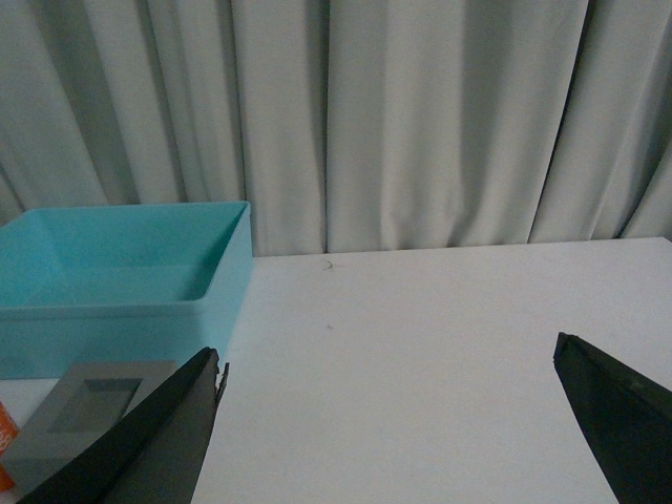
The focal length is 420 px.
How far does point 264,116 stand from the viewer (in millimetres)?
536

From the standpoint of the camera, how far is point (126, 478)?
0.210 ft

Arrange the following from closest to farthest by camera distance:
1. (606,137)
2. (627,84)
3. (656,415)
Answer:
(656,415) → (627,84) → (606,137)

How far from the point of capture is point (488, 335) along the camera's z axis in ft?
1.658

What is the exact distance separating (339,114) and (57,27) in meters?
0.352

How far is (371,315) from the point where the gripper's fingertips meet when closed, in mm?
446

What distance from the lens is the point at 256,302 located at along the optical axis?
57.0 centimetres

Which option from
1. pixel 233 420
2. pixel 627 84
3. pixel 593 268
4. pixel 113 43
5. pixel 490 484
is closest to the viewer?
pixel 490 484

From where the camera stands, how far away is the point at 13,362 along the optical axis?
446mm

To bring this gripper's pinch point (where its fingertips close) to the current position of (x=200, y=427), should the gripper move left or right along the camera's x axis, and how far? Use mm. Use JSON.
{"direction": "left", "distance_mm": 37}

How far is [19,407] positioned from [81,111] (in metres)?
0.368

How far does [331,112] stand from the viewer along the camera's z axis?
21.17 inches

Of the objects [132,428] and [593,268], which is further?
[593,268]

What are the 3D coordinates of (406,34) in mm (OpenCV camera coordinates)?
(84, -265, 493)

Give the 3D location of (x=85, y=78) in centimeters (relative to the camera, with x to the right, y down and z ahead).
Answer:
(-31.8, -22.7, 52.5)

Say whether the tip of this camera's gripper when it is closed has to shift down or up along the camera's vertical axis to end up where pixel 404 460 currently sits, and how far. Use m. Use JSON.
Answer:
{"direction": "down", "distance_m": 0.158}

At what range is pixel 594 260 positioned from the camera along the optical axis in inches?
25.21

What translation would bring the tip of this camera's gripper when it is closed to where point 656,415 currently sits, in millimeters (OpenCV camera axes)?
(48, 5, -29)

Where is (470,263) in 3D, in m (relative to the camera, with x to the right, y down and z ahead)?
(0.208, 0.009, 0.646)

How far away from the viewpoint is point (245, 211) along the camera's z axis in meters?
0.577

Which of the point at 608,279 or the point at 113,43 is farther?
the point at 608,279

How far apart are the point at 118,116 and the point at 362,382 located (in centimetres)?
44.5

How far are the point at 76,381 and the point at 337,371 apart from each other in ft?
0.813

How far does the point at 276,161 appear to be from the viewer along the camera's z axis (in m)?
0.576

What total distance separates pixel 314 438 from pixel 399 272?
30.3 cm

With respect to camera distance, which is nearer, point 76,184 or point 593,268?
point 76,184

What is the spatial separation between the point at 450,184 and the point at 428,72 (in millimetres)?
165
